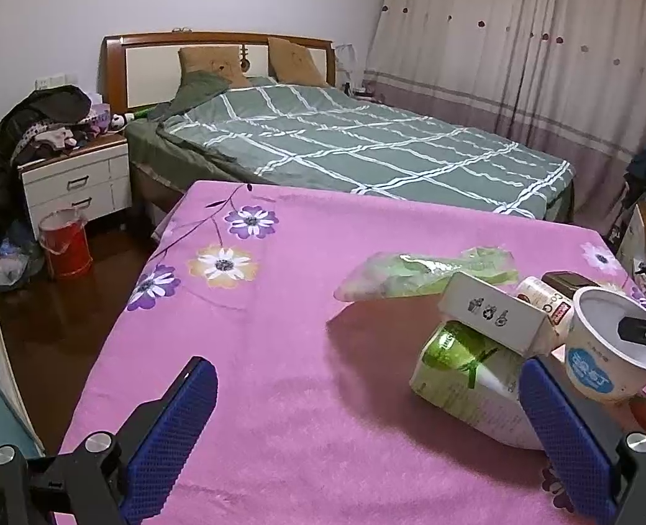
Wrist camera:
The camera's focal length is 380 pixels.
which nearer point (268, 512) vs point (422, 291): point (268, 512)
the tabletop seen at (268, 346) to point (412, 492) straight line: 15.6 centimetres
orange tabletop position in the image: not in view
